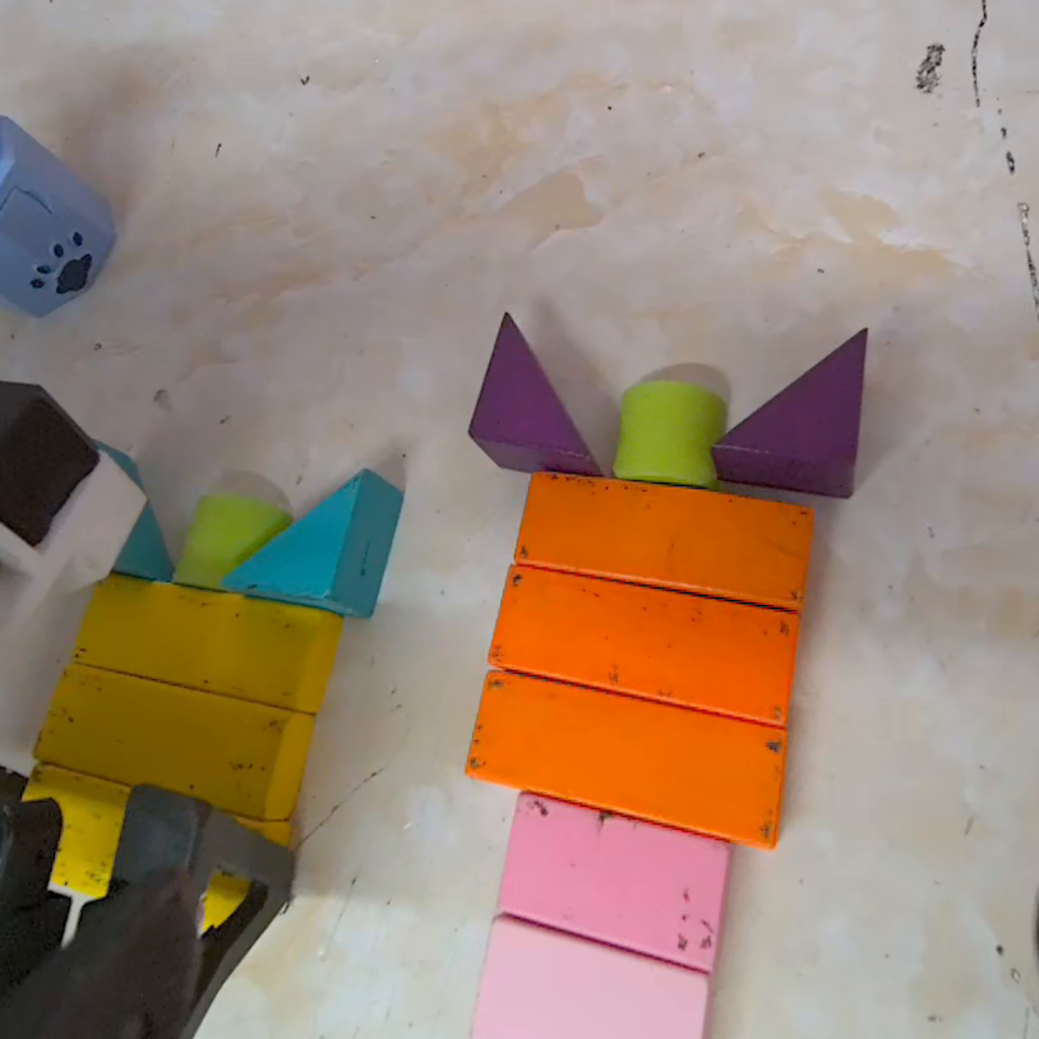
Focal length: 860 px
From the camera's view, is it untrue that the pink bar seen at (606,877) is not to the right of the yellow block seen at (224,643)?
yes
If you convert top-origin pixel y to y-up coordinates using y' = height - y, which has the larger y', the yellow block seen at (224,643) or the pink bar?
the yellow block
With image x growing to the right, if the target is the yellow block seen at (224,643) and the gripper is at the pink bar, is the error (target x minus gripper x) positive or negative?
negative
